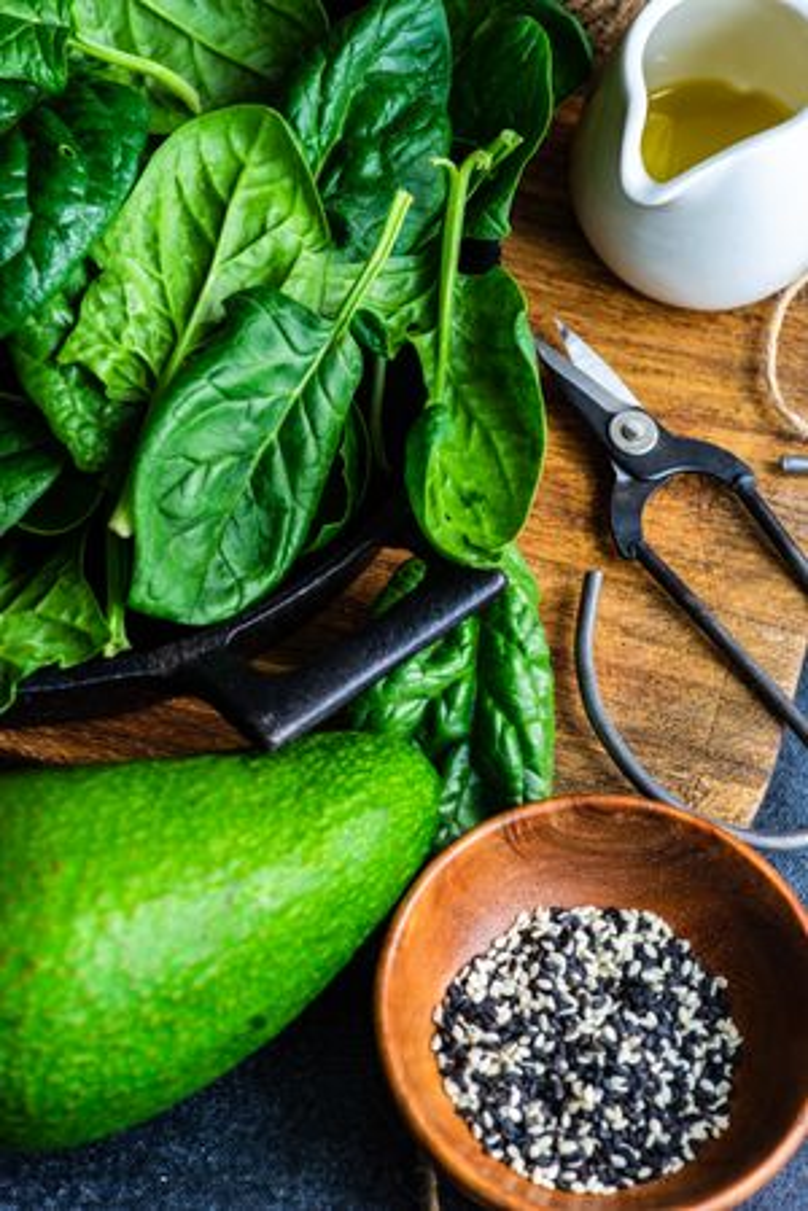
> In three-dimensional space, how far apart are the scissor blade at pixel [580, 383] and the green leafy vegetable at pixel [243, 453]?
109 mm.
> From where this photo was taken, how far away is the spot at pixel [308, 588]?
643 mm.
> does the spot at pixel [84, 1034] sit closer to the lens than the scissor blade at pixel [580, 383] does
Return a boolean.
True
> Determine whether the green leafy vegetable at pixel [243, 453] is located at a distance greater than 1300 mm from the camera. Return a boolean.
False
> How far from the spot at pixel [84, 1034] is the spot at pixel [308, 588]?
104 mm.
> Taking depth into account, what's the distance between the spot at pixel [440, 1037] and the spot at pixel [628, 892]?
55 mm.
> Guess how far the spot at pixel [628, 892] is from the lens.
696 mm.
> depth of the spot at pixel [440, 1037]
681 mm.
